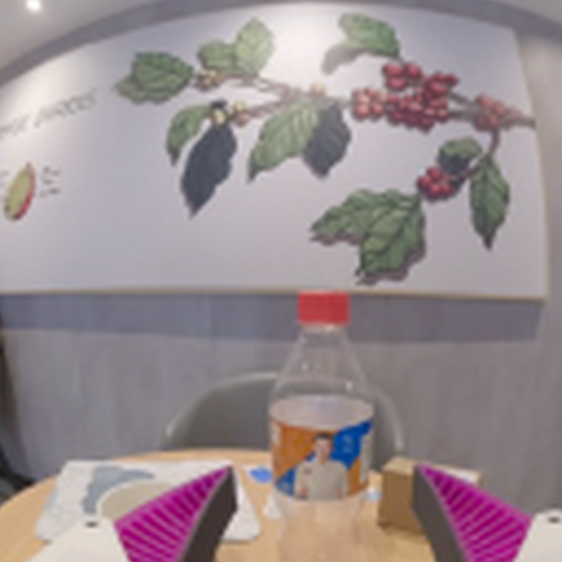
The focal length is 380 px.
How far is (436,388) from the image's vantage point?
4.145ft

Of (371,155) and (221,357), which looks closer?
(371,155)

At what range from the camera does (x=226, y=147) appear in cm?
134.7

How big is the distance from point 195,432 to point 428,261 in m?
0.93

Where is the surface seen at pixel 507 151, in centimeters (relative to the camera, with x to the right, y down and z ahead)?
(83.5, -52.4, 122.2)

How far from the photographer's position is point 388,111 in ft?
4.20

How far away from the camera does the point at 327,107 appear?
1307 mm

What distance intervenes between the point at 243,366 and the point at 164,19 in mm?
1621

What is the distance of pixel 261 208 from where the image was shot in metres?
1.32

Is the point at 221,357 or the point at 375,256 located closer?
the point at 375,256

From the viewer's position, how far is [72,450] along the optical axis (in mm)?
1465

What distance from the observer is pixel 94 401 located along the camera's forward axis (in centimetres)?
144.6

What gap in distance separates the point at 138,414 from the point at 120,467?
1028mm

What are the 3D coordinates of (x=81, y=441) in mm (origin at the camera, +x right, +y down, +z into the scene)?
(-930, 682, 1457)

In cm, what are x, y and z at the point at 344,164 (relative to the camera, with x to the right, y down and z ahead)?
(21.3, -41.1, 129.2)

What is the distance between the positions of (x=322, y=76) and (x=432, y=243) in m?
0.75

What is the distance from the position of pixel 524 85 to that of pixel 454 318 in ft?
3.49

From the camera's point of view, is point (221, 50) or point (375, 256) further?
point (221, 50)

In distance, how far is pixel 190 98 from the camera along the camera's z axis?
54.17 inches

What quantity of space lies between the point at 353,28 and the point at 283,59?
32.7 centimetres

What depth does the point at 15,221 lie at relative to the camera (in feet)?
4.87
